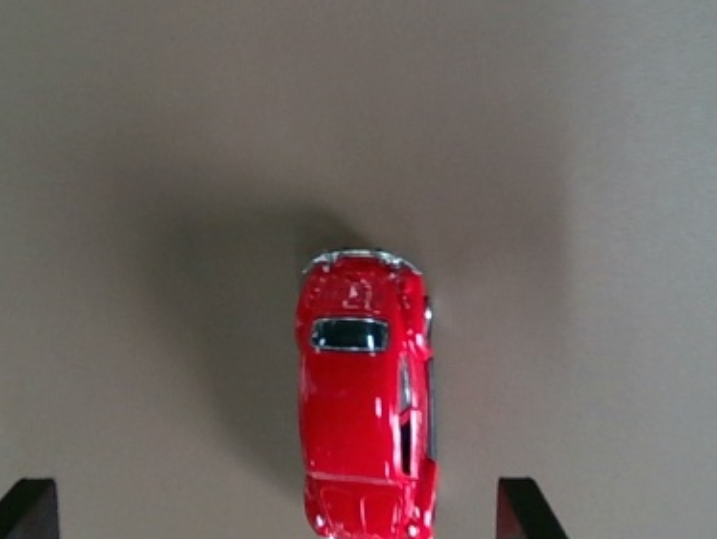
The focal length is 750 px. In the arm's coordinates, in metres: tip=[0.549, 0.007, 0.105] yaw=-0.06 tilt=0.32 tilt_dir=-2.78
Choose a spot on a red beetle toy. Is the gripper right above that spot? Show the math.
Red beetle toy: pixel (365, 399)
Where the gripper would land: (357, 364)
Gap right in the image ~ 0.003 m
Gap up in the image ~ -0.012 m
Image right, in the arm's axes = (cos(yaw), sin(yaw)) = (cos(-0.06), sin(-0.06)) = (0.998, -0.060)
Image up, in the arm's axes = (-sin(yaw), cos(yaw)) = (0.060, 0.998)
Move = gap right * image right + gap up * image up = 0.003 * (0.998, -0.060) + (-0.012) * (0.060, 0.998) = (0.002, -0.012) m
Goal = tip + move = (0.549, 0.007) + (0.002, -0.012) = (0.551, -0.005) m
Length of the move = sqrt(0.002**2 + (-0.012)**2) = 0.012 m
Lined up (within 0.02 m)? 0.012 < 0.02, so yes
